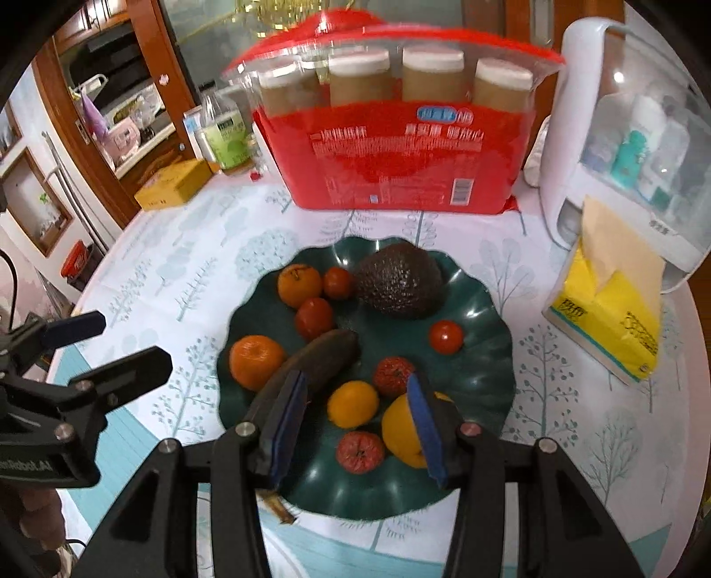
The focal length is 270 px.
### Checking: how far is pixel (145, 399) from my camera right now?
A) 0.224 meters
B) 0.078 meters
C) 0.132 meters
A

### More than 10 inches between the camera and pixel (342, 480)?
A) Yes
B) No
B

